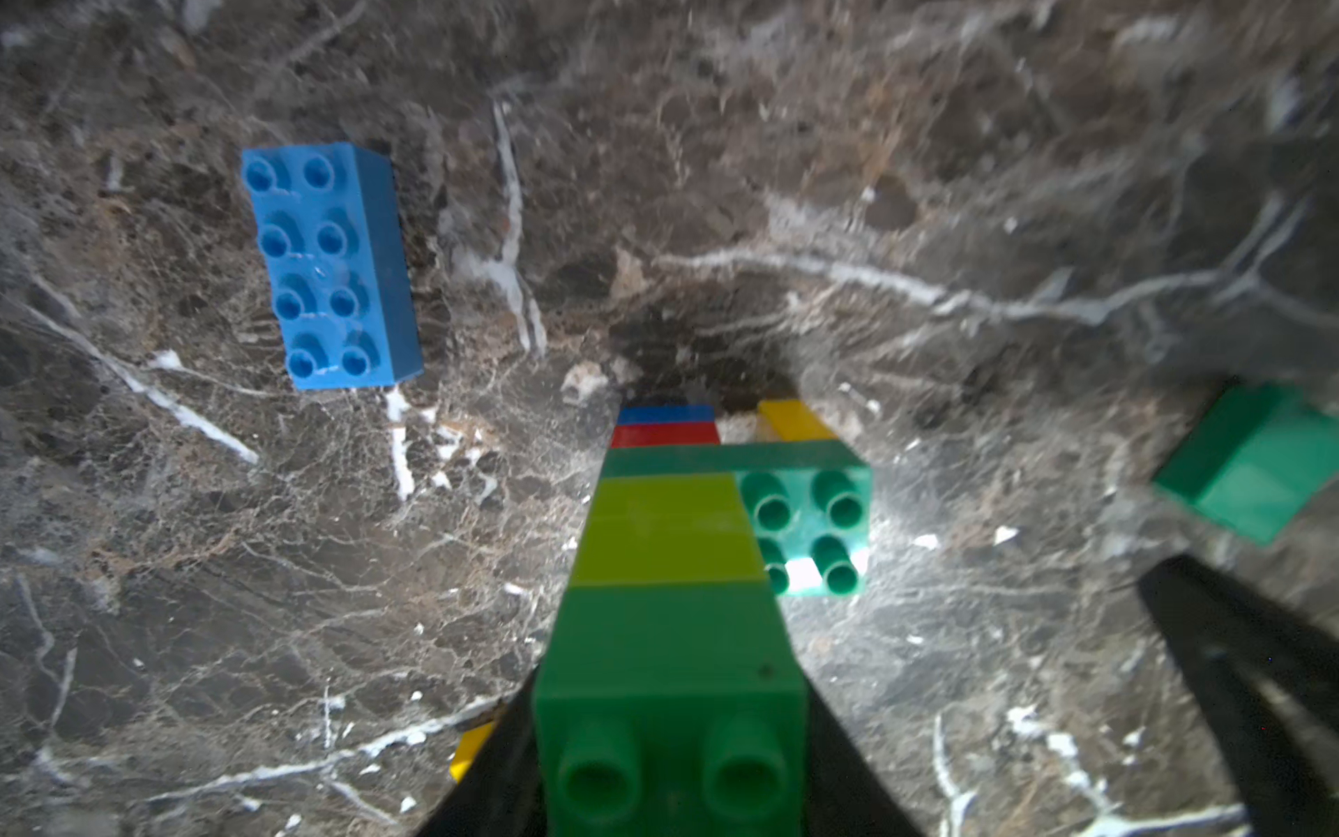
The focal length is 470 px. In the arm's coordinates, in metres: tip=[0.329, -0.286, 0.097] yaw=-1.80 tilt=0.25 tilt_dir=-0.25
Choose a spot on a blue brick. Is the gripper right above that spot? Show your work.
Blue brick: at (323, 190)
Going straight down, the gripper lands at: (657, 502)
Error right in the image ≈ -0.089 m
Error up in the image ≈ 0.096 m
Image right, in the arm's axes = (cos(yaw), sin(yaw)) = (cos(-1.80), sin(-1.80)) = (-0.227, -0.974)
Image up, in the arm's axes = (-sin(yaw), cos(yaw)) = (0.974, -0.227)
Move = error right × image right + error up × image up = -0.089 × (-0.227, -0.974) + 0.096 × (0.974, -0.227) = (0.114, 0.065) m
Target = tip + move = (0.329, -0.286) + (0.114, 0.065) = (0.443, -0.221) m
Distance to move = √(0.114² + 0.065²) = 0.131 m
Lined up (within 0.02 m)? 0.131 ≥ 0.02, so no
